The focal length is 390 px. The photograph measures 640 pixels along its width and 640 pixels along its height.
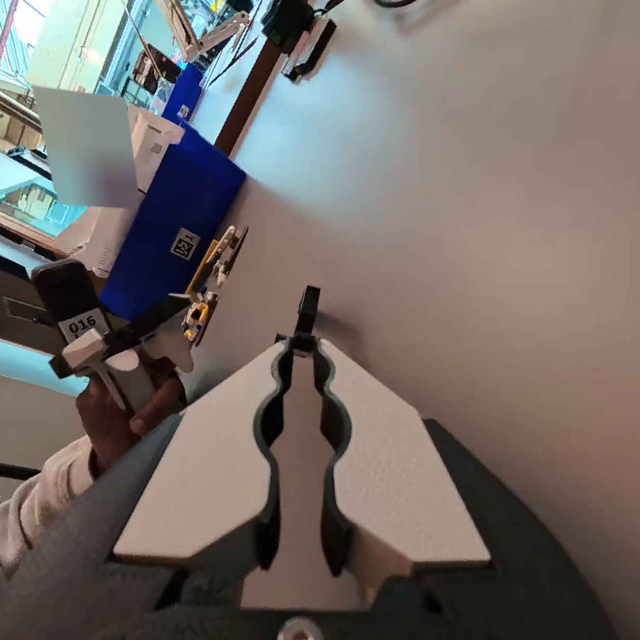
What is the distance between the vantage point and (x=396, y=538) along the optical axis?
62mm

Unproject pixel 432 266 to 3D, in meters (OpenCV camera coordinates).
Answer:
(0.051, -0.022, 0.185)

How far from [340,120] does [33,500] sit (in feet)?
1.689

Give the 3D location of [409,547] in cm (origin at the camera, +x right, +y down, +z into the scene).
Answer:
(1.5, 3.9, 6.1)

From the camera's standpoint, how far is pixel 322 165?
35.4 cm

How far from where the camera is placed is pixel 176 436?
0.084 meters

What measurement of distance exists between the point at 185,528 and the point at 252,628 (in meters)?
0.023

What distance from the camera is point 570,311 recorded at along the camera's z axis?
0.126m

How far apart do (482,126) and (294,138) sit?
0.292 m

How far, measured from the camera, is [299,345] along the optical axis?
0.505 feet

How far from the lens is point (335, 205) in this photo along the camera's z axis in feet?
0.976

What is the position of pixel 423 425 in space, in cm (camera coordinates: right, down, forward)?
(2.4, 2.6, 9.1)

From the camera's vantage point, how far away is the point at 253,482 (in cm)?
7.2

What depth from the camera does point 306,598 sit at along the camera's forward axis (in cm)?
15.0

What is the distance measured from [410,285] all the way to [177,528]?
15.5 centimetres

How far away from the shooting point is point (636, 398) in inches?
3.99
